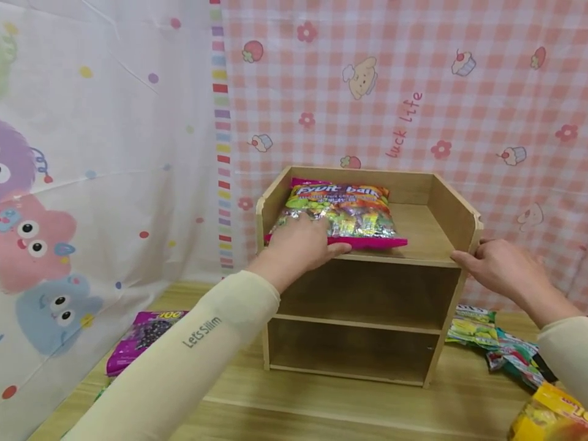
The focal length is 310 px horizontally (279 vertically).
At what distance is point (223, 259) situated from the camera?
0.846 metres

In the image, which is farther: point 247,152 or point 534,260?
point 247,152

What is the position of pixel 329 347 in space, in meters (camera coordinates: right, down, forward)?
(0.077, 0.302, 0.652)

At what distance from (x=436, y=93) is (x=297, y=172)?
1.047 feet

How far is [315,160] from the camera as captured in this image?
673 mm

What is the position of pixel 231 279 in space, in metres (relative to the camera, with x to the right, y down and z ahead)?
(-0.066, 0.070, 0.330)

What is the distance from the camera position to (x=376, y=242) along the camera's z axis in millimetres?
456

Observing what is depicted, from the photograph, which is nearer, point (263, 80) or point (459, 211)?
point (459, 211)

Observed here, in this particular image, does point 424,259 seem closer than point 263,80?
Yes

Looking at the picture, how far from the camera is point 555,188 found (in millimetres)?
593

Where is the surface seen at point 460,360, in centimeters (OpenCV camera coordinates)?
(35.1, 32.7, 62.5)

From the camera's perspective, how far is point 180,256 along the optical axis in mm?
854

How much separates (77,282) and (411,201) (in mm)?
687

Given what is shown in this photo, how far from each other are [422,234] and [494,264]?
0.160 meters

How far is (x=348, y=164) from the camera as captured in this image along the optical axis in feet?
2.163

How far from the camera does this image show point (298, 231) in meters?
0.406

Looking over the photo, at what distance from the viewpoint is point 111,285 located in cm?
68.8

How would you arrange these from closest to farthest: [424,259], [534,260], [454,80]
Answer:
[534,260], [424,259], [454,80]

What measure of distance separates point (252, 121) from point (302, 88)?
125mm

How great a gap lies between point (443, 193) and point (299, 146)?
0.314 m

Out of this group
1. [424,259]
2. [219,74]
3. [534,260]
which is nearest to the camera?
[534,260]

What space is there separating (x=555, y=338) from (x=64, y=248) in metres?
0.732

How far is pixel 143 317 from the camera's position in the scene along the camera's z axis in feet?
2.234
